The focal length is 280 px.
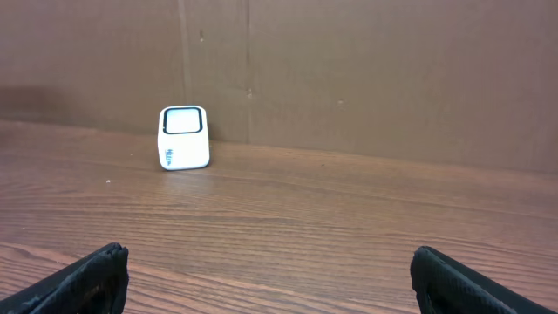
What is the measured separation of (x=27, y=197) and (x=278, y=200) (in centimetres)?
38.8

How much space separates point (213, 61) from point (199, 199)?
305 millimetres

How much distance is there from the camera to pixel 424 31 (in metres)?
0.51

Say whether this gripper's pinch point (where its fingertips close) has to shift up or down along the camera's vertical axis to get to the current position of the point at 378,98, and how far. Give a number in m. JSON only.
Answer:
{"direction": "up", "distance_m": 0.150}

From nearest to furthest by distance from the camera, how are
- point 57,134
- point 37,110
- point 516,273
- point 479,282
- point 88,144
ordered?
1. point 479,282
2. point 516,273
3. point 88,144
4. point 57,134
5. point 37,110

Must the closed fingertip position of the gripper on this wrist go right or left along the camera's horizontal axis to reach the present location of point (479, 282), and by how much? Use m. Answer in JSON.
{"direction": "right", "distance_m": 0.050}

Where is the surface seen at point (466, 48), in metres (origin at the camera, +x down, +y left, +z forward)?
(-0.194, -0.342, 0.505)

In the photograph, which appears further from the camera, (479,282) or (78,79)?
(78,79)

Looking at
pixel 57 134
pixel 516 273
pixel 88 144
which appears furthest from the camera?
pixel 57 134

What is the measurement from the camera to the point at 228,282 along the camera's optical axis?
12.06 inches

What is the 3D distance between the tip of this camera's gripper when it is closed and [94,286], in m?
0.05

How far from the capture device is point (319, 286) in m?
0.31

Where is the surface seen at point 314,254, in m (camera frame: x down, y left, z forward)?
(0.121, -0.047, 0.348)

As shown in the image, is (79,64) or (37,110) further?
(37,110)

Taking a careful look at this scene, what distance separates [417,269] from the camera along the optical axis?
0.09m

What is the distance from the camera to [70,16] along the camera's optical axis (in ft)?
2.00

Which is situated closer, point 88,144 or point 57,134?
point 88,144

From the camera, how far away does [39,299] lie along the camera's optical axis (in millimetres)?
61

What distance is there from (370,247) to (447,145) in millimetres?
351

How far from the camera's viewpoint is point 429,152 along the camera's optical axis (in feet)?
1.95

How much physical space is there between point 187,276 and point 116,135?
493 mm

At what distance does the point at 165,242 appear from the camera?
1.173ft

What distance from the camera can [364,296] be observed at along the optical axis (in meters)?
0.30

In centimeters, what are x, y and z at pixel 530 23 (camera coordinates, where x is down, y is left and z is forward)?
(-22.4, -42.9, 47.4)

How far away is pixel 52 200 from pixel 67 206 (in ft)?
0.11

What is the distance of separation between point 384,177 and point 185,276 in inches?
15.20

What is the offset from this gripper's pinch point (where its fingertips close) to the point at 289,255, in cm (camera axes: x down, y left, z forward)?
(8.6, -1.7, 25.1)
